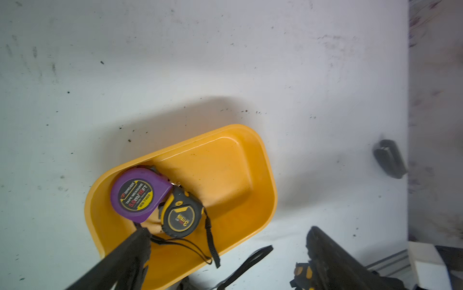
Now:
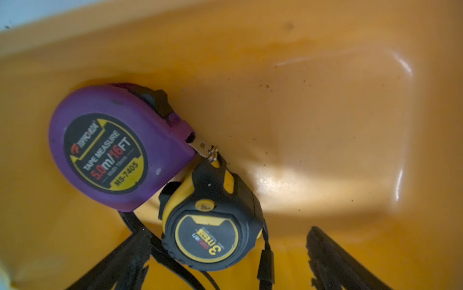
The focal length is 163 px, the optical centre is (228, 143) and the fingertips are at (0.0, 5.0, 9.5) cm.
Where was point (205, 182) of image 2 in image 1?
[178, 193]
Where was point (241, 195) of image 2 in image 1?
[192, 197]
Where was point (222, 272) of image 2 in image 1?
[190, 235]
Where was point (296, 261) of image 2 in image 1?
[223, 223]
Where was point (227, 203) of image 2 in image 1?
[187, 200]
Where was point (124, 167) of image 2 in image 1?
[144, 197]
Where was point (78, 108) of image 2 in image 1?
[125, 178]
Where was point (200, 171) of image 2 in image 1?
[175, 190]
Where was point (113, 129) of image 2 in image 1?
[140, 183]
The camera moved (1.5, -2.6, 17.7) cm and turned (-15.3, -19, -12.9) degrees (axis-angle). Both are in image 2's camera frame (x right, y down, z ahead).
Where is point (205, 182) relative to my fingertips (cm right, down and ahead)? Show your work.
In image 1: (178, 193)
Lens distortion: small, but non-square pixels can throw off triangulation
Estimated depth ≈ 9.2 cm
Right of the camera ≈ -1.3 cm
Down from the camera ≈ 2.0 cm
Offset = (right, down, depth) - fingertips = (-1.3, 2.0, 9.2) - (0.0, 5.0, 9.5) = (-1.3, -3.0, -0.3) cm
Between the fingers? no
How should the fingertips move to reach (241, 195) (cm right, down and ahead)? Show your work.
In image 1: (192, 197)
Lens distortion: small, but non-square pixels can throw off triangulation
Estimated depth ≈ 9.9 cm
Right of the camera ≈ 0.8 cm
Down from the camera ≈ 3.0 cm
Offset = (right, down, depth) - fingertips = (0.8, 3.0, 9.9) - (0.0, 5.0, 9.5) = (0.8, -2.0, 0.4) cm
Between the fingers? maybe
